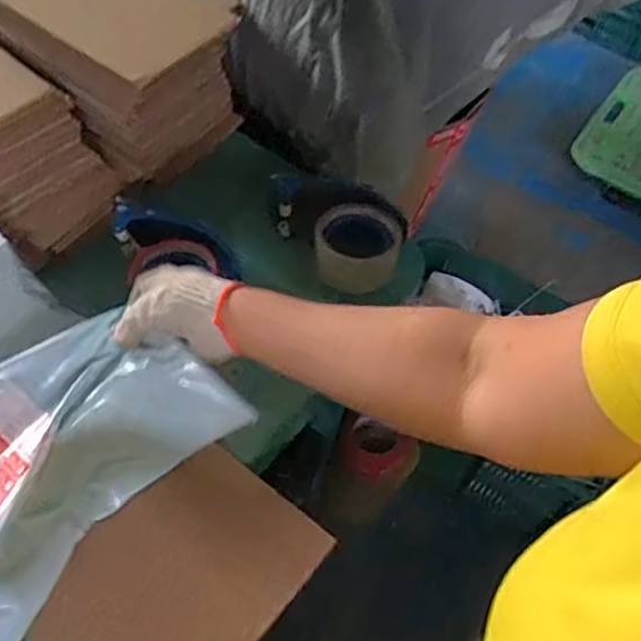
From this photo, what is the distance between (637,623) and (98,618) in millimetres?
417

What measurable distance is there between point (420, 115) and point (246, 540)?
0.610m

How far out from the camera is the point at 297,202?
29.16 inches

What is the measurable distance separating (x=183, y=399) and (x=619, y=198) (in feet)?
4.783

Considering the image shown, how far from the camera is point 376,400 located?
0.436m

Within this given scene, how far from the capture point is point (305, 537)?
552 mm

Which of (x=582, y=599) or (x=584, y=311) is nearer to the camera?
(x=582, y=599)

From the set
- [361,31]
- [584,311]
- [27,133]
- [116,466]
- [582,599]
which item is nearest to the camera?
[582,599]

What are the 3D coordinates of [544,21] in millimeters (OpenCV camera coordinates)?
(287, -383, 918)

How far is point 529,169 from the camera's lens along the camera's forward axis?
163.9cm

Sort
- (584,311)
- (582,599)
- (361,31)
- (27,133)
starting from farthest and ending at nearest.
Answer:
(361,31) → (27,133) → (584,311) → (582,599)

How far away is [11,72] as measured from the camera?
2.234ft

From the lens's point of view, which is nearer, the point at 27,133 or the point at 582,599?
the point at 582,599

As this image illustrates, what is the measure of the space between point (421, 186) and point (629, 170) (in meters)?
0.900

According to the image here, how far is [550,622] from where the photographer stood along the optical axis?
0.855 ft

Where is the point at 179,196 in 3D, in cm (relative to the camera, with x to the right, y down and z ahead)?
(-16.2, -13.8, 76.4)

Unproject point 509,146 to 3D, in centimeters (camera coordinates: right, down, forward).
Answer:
(43.0, -39.5, 161.2)

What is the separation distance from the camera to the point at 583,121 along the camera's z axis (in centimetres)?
169.9

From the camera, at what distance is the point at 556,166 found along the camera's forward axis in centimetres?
166.7

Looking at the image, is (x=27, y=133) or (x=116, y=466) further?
(x=27, y=133)

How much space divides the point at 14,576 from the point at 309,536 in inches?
9.03

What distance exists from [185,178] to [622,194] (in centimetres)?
128.3

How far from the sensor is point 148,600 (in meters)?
0.523
